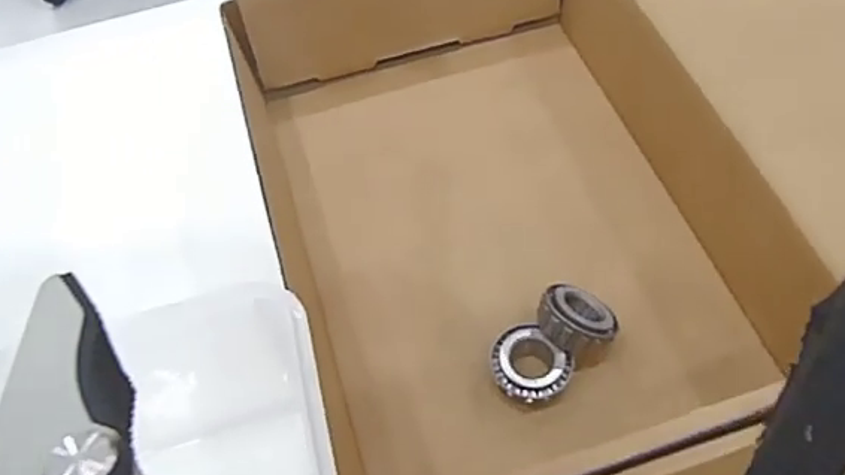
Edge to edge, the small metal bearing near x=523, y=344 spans 3.7 cm.
